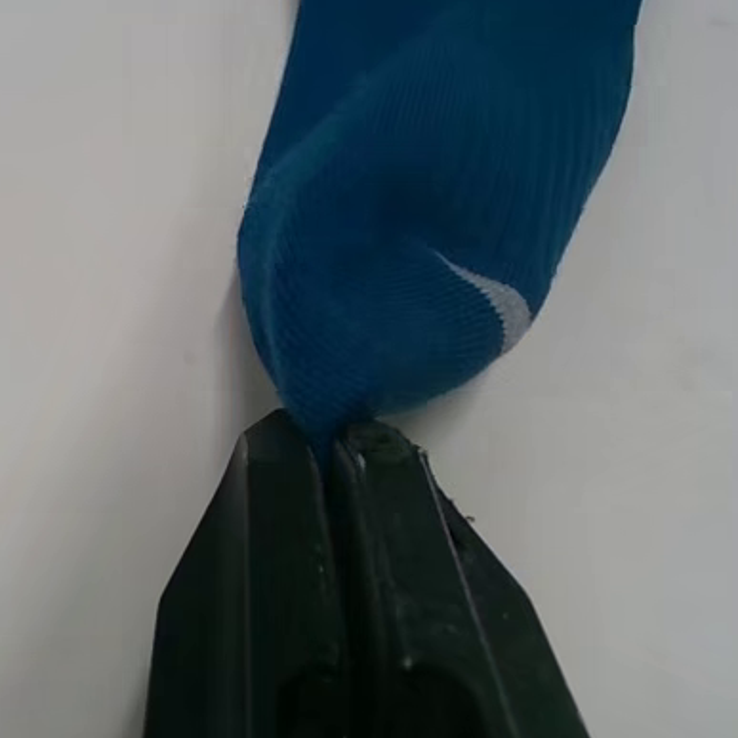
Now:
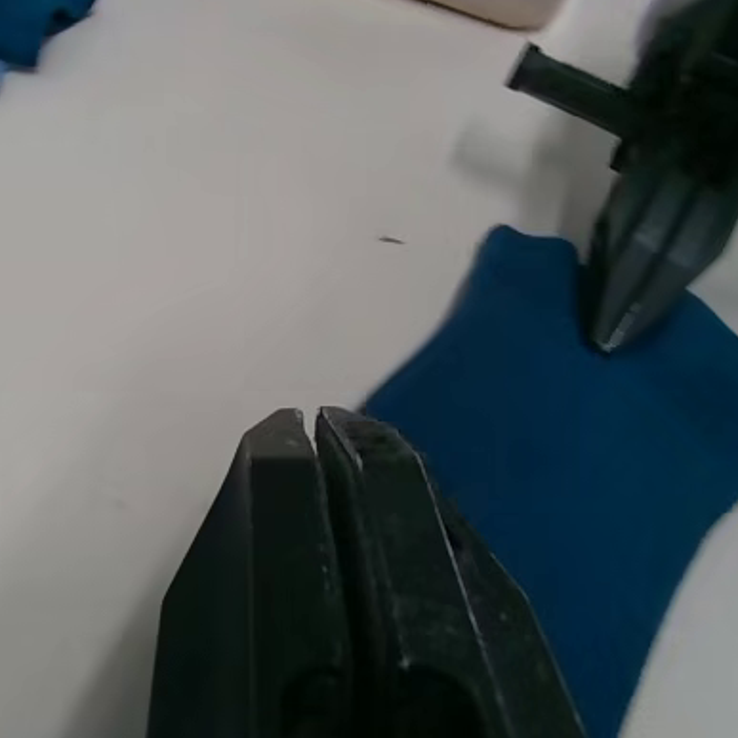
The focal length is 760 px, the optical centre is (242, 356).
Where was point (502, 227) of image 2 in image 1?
moved
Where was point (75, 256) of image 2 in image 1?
[95, 91]
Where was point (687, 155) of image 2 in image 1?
out of view
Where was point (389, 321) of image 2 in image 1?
hidden
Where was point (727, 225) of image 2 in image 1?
out of view
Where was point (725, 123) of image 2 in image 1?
out of view
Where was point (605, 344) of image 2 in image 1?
moved
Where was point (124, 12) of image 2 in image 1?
out of view
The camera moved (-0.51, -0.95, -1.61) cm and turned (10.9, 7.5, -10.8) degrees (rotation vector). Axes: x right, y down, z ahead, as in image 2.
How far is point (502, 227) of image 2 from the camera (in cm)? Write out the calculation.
Same point in image 1: it moved, so can't triangulate
Estimated depth ≈ 23.2 cm
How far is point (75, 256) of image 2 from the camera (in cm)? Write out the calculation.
Same point in image 1: (95, 91)
Lens distortion: small
Corrected for the turn = (95, 91) rotated by (-10.9, -7.5, 10.8) degrees = (38, 208)
Parallax in y = 208 − 256 = -48 px
Pixels from centre = 208 − 356 = -148 px
Depth = (focal length × move down − pixels from centre × move ahead) ÷ parallax = (760 × (-0.95) − (-148) × (-1.61)) ÷ (-48) = (-722 − 238.28) ÷ (-48) = -960.28 ÷ (-48) = 20.0 cm
